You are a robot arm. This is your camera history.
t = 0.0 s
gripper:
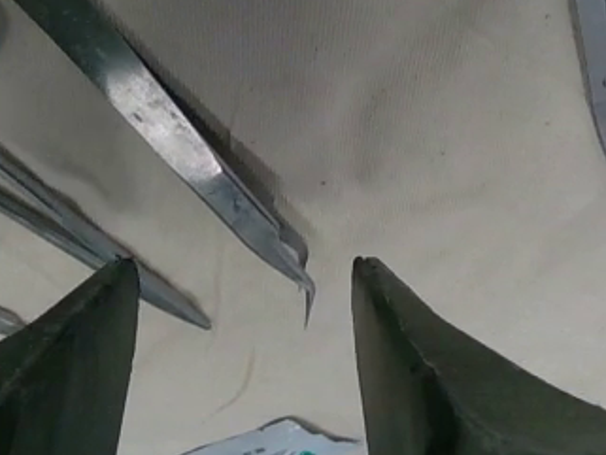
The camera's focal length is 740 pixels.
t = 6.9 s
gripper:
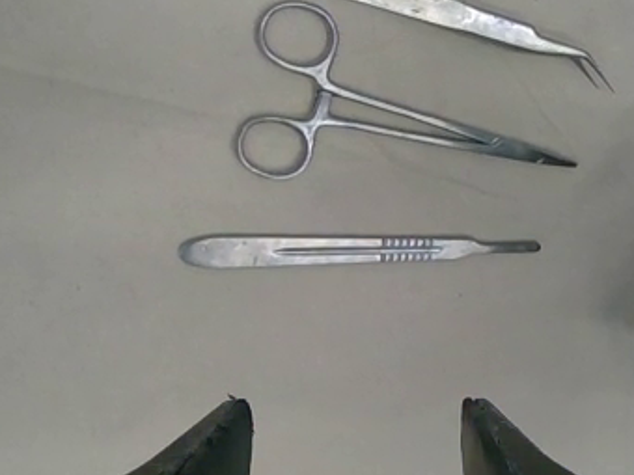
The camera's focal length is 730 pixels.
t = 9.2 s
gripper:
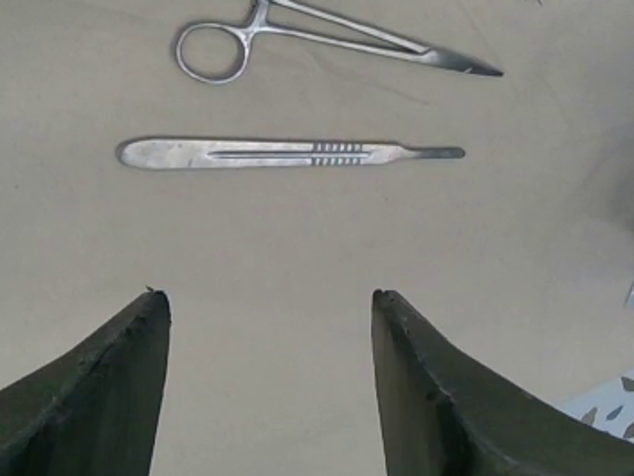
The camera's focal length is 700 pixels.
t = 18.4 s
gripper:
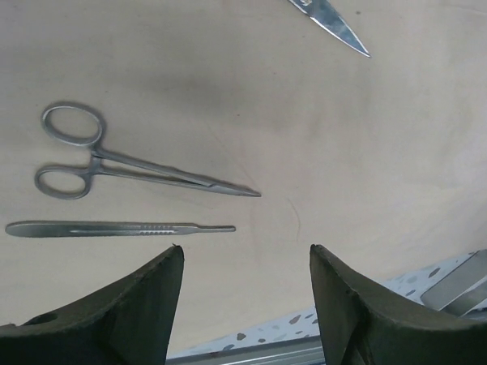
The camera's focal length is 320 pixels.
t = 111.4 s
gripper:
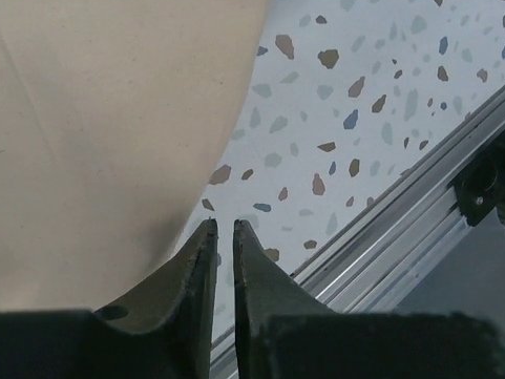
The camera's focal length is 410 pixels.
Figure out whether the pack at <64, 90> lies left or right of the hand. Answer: left
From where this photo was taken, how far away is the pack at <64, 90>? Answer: 19.7 cm
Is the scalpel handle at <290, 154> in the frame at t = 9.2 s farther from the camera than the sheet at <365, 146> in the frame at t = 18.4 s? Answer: yes
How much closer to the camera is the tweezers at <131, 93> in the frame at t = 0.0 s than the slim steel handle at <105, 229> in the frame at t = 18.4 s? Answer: 7.0 cm
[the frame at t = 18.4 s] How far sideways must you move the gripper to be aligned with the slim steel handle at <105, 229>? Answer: left 9.1 cm
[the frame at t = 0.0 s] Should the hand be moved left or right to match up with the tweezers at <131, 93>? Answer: left
